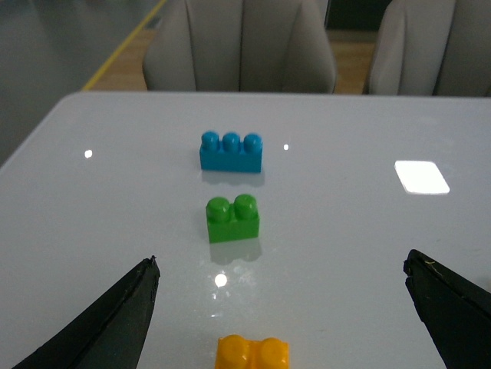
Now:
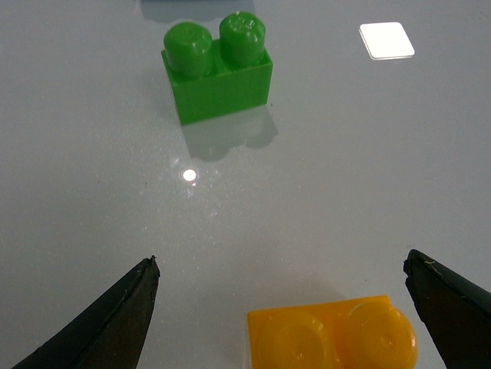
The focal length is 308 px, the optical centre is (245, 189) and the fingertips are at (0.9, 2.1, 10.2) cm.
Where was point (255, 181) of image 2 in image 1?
[243, 279]
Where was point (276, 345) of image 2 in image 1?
[224, 346]
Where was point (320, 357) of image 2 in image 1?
[241, 354]
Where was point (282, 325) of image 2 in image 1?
[229, 339]
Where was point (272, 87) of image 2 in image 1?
[261, 229]
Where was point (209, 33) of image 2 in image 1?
[228, 202]
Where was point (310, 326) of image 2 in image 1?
[241, 341]
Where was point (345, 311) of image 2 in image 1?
[260, 342]
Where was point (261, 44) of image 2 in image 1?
[254, 209]
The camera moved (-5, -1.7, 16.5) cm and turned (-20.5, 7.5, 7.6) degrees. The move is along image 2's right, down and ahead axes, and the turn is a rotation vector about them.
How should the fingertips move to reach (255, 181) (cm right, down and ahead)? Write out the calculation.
In image 1: (243, 279)
Lens distortion: small
Corrected for the turn = (243, 279) rotated by (20.5, -7.5, -7.6) degrees = (207, 169)
Parallax in x = 207 - 255 = -48 px
Pixels from centre = 207 - 245 = -38 px
Depth = (focal length * move right - pixels from centre * move ahead) / parallax = (308 * (-5) - (-38) * 16.5) / (-48) = (-1540 - (-627)) / (-48) = -913 / (-48) = 19.0 cm
Right of the camera = (x - centre x) * depth / focal length = (255 - 245) * 19.0 / 308 = 0.6 cm
Down from the camera = (y - centre y) * depth / focal length = (181 - 189) * 19.0 / 308 = -0.5 cm
From the fingertips = (right, down, depth) - fingertips = (0.6, -0.5, 19.0) - (0.9, 2.1, 10.2) = (-0.3, -2.6, 8.8) cm
Between the fingers? no
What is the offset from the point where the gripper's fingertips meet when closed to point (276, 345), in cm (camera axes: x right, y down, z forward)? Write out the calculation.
In image 1: (224, 346)
Lens distortion: small
Corrected for the turn = (224, 346) rotated by (20.5, -7.5, -7.6) degrees = (199, 229)
Parallax in y = 229 - 345 = -116 px
Pixels from centre = 229 - 189 = 40 px
Depth = (focal length * move down - pixels from centre * move ahead) / parallax = (308 * (-1.7) - 40 * 16.5) / (-116) = (-523.6 - 660) / (-116) = -1183.6 / (-116) = 10.2 cm
Right of the camera = (x - centre x) * depth / focal length = (276 - 245) * 10.2 / 308 = 1.0 cm
Down from the camera = (y - centre y) * depth / focal length = (345 - 189) * 10.2 / 308 = 5.2 cm
From the fingertips = (right, down, depth) - fingertips = (1.0, 5.2, 10.2) - (0.9, 2.1, 10.2) = (0.1, 3.1, 0.0) cm
Between the fingers? no
